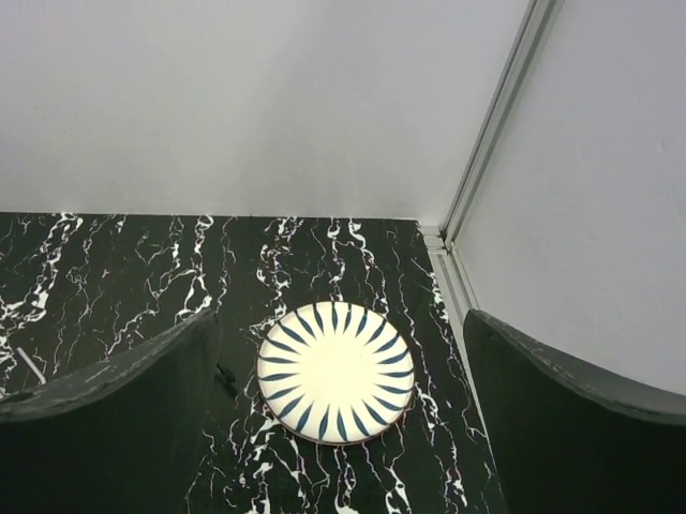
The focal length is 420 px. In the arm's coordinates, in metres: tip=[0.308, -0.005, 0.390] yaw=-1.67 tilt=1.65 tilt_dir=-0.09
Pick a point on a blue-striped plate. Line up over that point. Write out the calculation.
Blue-striped plate: at (334, 364)
Where the gripper would land: below the picture
Gap right in the picture ≈ 0.020 m
Gap up in the picture ≈ 0.202 m
Picture right, in the arm's axes = (cos(yaw), sin(yaw)) = (cos(-1.67), sin(-1.67)) = (-0.099, -0.995)
Picture up, in the arm's axes = (-sin(yaw), cos(yaw)) = (0.995, -0.099)
Move = gap right × picture right + gap up × picture up = 0.020 × (-0.099, -0.995) + 0.202 × (0.995, -0.099) = (0.199, -0.040) m
New position = tip + move = (0.308, -0.005) + (0.199, -0.040) = (0.507, -0.045) m
Length of the move = √(0.199² + (-0.040)²) = 0.203 m
Lined up before moving (within 0.02 m)? 0.203 ≥ 0.02, so no
